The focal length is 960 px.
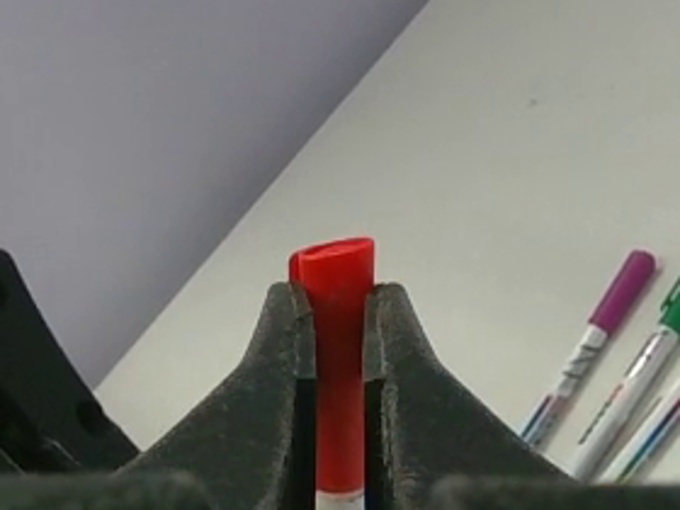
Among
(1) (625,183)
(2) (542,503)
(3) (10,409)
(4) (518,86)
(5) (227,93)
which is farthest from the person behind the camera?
(5) (227,93)

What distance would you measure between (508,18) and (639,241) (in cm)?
28.9

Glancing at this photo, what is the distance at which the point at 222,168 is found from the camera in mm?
785

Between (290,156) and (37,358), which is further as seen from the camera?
(290,156)

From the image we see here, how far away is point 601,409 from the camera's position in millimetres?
387

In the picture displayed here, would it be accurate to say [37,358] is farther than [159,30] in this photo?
No

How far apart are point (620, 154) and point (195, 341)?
331 millimetres

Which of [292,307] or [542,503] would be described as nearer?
[542,503]

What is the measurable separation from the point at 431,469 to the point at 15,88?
684 mm

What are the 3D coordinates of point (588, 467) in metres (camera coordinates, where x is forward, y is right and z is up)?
(0.378, 0.098, -0.083)

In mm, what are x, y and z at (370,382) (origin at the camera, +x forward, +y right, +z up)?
(103, 3, -14)

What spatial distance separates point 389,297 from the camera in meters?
0.136

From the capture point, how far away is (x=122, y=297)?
0.771 meters

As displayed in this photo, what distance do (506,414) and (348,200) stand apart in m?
0.266

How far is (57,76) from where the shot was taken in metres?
0.712

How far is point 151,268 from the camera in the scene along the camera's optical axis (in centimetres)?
77.7

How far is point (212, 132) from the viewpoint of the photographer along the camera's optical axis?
0.774 meters

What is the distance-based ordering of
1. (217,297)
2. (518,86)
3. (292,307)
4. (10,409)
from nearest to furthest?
(292,307)
(10,409)
(518,86)
(217,297)

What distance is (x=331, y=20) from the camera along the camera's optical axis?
2.623 ft

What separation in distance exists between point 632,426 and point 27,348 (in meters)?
0.267

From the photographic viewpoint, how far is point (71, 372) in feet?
0.644

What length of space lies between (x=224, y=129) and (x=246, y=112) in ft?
0.077

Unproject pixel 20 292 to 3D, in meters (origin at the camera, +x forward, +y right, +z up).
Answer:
(0.196, -0.065, -0.008)
